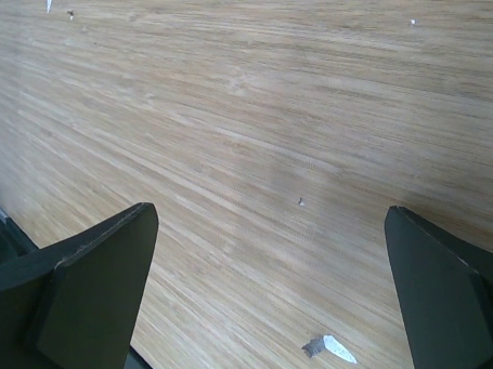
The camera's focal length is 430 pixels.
From the wrist camera, does the small white scrap near (333, 345) show up left or right of the gripper?

right

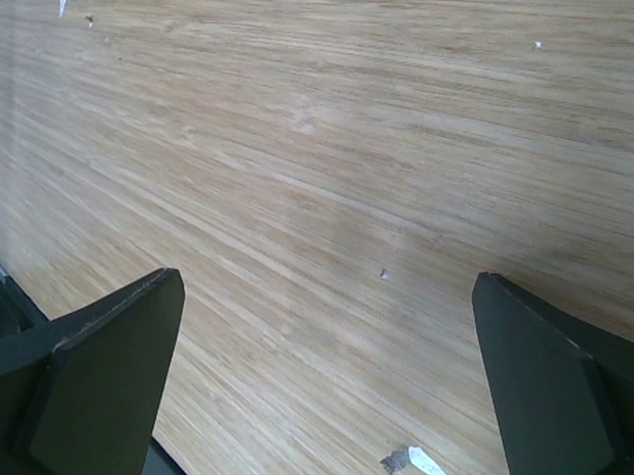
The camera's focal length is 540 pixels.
From the wrist camera, does the small white scrap near (421, 461) show up left or right of the gripper?

right

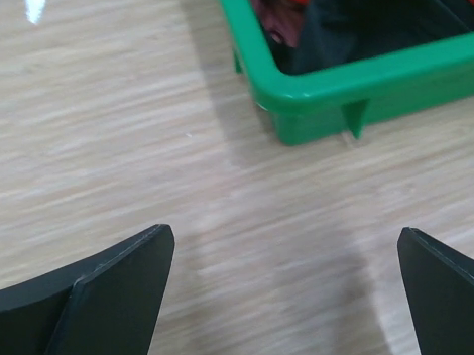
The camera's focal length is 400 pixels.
From the wrist camera, does the small white scrap near (33, 0) show up left or right of the gripper?

left

